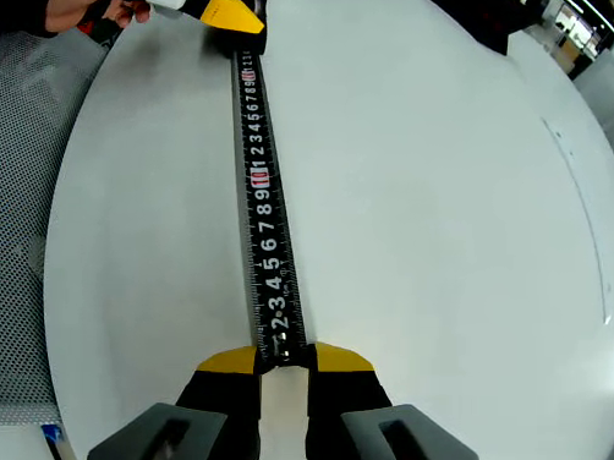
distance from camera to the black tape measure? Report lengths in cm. Roughly 10.6 centimeters
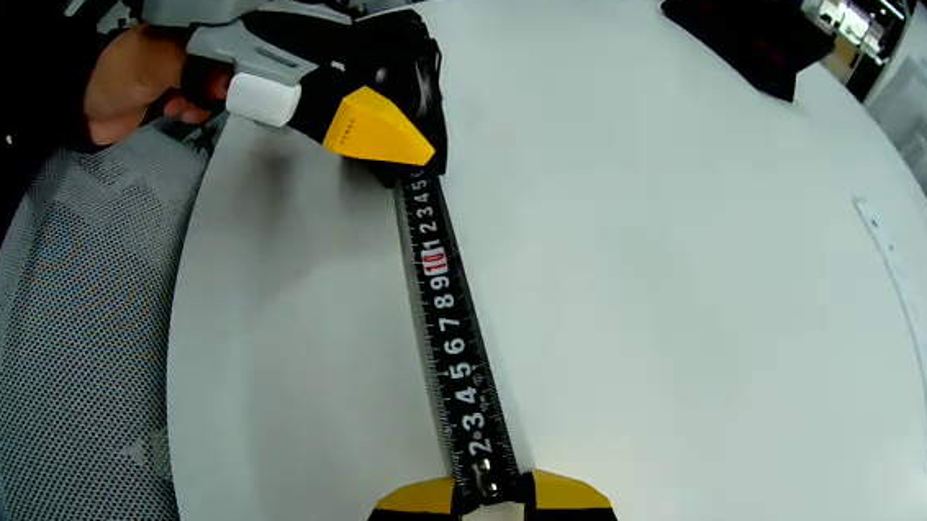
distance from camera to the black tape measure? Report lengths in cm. Roughly 11.9 centimeters
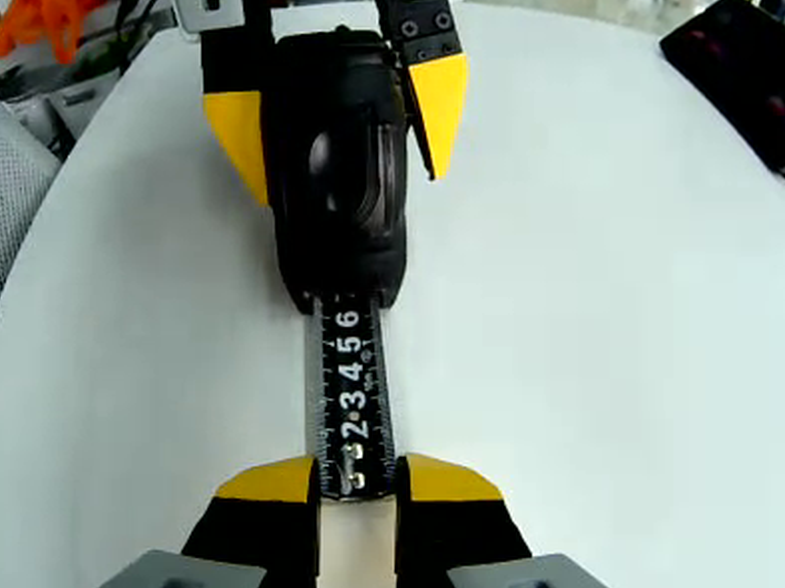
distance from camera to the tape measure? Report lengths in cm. Roughly 12.6 centimeters
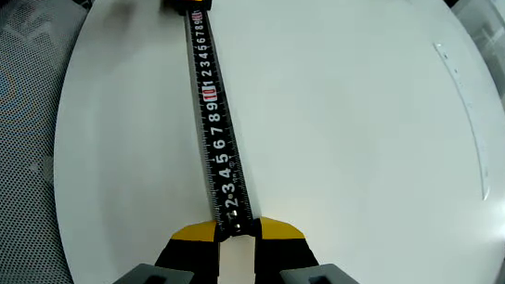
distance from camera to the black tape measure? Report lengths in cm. Roughly 10.7 centimeters
